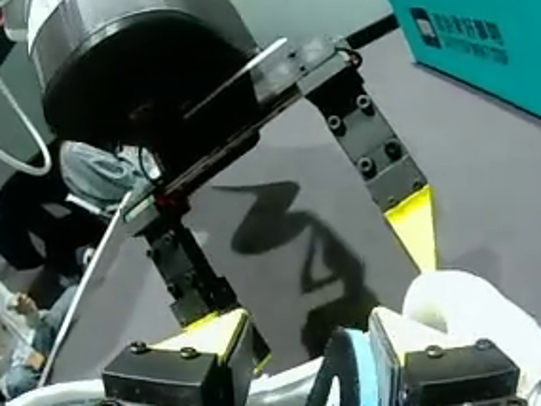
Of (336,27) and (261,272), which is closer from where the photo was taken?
(261,272)

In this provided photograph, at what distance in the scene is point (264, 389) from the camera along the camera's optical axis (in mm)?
141

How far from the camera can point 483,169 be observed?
0.301 m

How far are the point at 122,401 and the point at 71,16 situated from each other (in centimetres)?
11.1

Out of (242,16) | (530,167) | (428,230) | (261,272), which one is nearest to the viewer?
(428,230)

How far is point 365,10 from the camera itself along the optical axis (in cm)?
224.4

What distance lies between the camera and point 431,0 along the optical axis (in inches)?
15.05

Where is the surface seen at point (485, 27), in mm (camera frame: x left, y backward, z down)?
(-195, -305, -159)

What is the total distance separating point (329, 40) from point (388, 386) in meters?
0.122

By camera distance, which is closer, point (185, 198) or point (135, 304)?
point (185, 198)

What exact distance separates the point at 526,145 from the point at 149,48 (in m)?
0.310

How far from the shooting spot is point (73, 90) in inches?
4.51

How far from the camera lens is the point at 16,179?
261.1 cm

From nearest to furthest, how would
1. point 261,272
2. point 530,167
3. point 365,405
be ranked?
point 365,405 < point 530,167 < point 261,272

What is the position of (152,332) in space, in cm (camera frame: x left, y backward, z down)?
(12.1, -38.3, 13.3)

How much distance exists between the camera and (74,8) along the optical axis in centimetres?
10.8

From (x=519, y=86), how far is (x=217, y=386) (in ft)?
1.175

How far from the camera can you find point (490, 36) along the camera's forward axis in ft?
1.005

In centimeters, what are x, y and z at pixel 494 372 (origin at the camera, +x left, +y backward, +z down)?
(-4.3, -6.6, 3.5)

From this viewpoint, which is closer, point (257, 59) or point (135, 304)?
point (257, 59)

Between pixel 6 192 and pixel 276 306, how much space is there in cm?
312.5

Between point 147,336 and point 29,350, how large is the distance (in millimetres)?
1259

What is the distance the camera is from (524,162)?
27.6 cm
